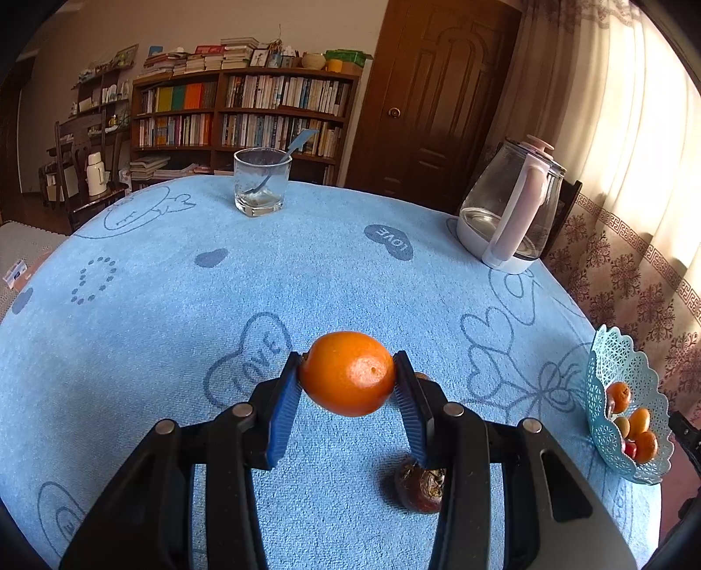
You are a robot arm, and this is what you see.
So how far away from us is the smooth bright orange at [348, 373] in this picture?
(A) 9.8 centimetres (B) 2.0 centimetres (C) 4.5 centimetres
-> A
The pink-white handle at [511, 211] vs the spot at [472, 334]: is the first one farther from the camera?
(A) No (B) Yes
-> B
What's the spatial distance between the spot at [476, 345] and the spot at [497, 436]?
(A) 42.9 centimetres (B) 27.3 centimetres (C) 17.4 centimetres
-> C
Would you say the spot at [479, 130] is behind the spot at [492, 495], depth-wise, from the camera's view?
(A) No (B) Yes
-> B
If I'm looking through this camera, how far away is the spot at [476, 345]?
(A) 33.8 centimetres (B) 22.6 centimetres
-> B
Give the depth of the spot at [276, 76] relative to the camera.
(A) 344.6 centimetres (B) 200.3 centimetres (C) 116.4 centimetres (D) 67.6 centimetres
-> C
Tell me the distance from the camera to the spot at [497, 436].
(A) 6.7 centimetres (B) 14.0 centimetres
-> A
